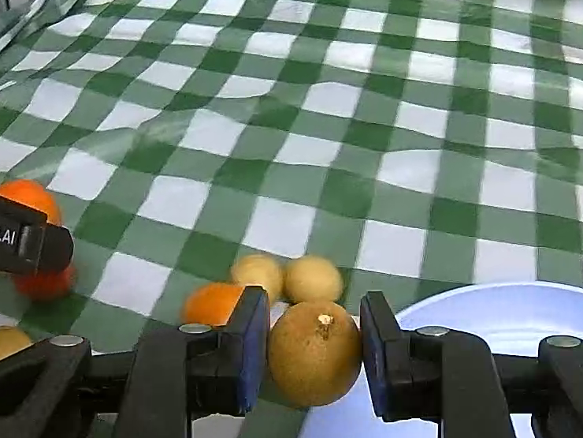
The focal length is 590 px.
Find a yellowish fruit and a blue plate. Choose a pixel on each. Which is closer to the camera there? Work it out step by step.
Yellowish fruit: at (313, 343), depth ≈ 12.3 cm
Blue plate: at (515, 314), depth ≈ 25.5 cm
Depths: 12.3 < 25.5
Closer: yellowish fruit
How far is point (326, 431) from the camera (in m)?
0.208
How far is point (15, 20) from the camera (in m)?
0.446
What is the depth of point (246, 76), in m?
0.418
